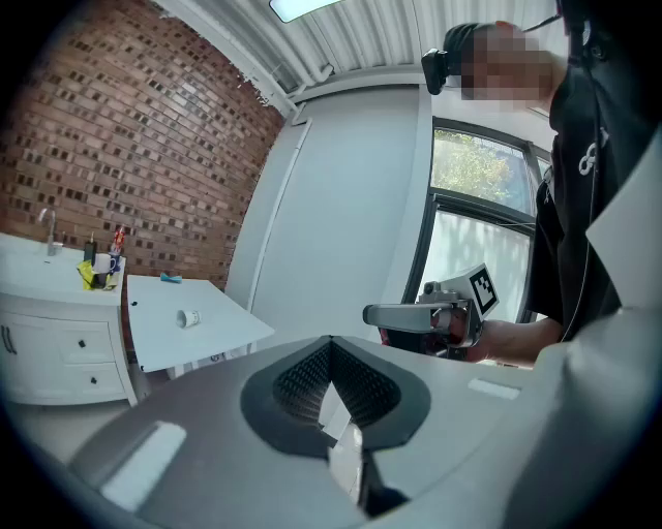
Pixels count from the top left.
shallower of pixel column 378, row 312 and pixel column 210, row 246: pixel column 378, row 312
range to pixel column 188, row 225: 35 inches
which farther pixel column 288, row 161 or pixel column 267, row 333: pixel column 288, row 161
distance pixel column 267, row 333 to pixel column 378, row 312: 27 inches
further back: pixel column 365, row 270 or pixel column 380, row 376: pixel column 365, row 270
Distance (pixel column 188, row 225, pixel column 380, row 376): 54 inches
measured distance pixel column 288, row 161 to pixel column 210, row 246: 38 inches
